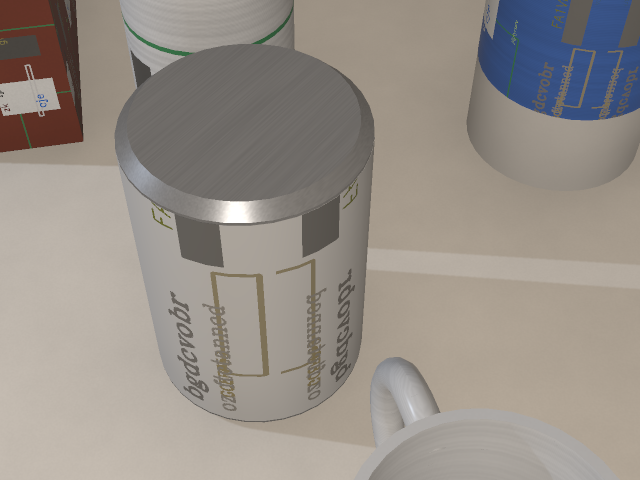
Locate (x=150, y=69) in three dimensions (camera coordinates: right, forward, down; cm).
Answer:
(-5.8, 32.6, -5.9)

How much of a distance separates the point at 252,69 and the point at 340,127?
0.036 meters

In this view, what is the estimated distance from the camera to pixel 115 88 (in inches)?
17.48

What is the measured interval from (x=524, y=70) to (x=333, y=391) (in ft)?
0.471

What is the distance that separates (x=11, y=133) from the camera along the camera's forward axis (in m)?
0.408

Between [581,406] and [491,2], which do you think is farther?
[491,2]

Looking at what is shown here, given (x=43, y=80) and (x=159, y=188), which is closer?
(x=159, y=188)

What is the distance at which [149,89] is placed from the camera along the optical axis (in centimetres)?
27.5

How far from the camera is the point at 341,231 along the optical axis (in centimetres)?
26.8

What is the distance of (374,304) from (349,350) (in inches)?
1.68

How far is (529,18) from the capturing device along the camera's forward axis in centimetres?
34.9

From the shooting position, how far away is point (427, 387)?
0.826ft

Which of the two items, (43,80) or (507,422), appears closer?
(507,422)

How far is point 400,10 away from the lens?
0.485 m

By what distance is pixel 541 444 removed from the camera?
234mm

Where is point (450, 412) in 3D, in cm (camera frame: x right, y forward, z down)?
(3.2, 23.4, 4.2)

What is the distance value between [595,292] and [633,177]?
68 millimetres
